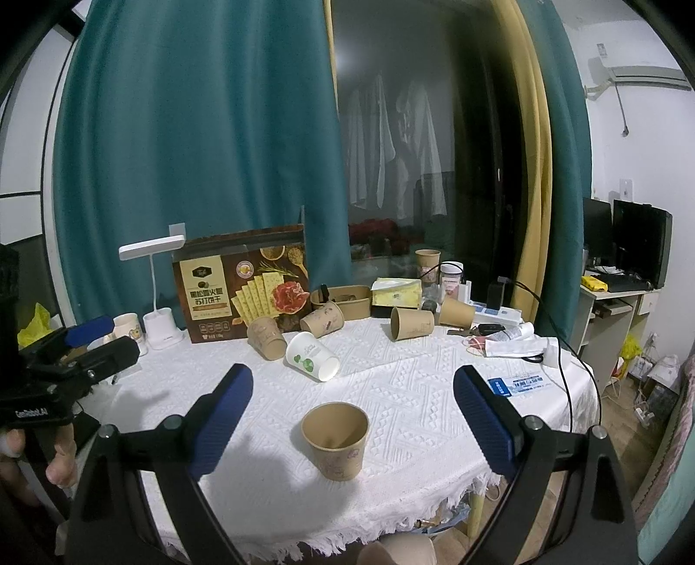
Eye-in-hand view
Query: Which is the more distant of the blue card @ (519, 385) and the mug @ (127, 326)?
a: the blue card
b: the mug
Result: b
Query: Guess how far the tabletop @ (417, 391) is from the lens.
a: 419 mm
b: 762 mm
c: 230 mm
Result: a
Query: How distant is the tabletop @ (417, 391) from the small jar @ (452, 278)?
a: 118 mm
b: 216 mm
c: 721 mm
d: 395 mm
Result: d
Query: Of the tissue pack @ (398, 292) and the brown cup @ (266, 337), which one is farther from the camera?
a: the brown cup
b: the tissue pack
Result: b
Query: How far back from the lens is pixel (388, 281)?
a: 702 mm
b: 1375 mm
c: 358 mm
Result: a
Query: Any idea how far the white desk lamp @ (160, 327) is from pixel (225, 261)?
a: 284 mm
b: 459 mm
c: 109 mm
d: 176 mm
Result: a
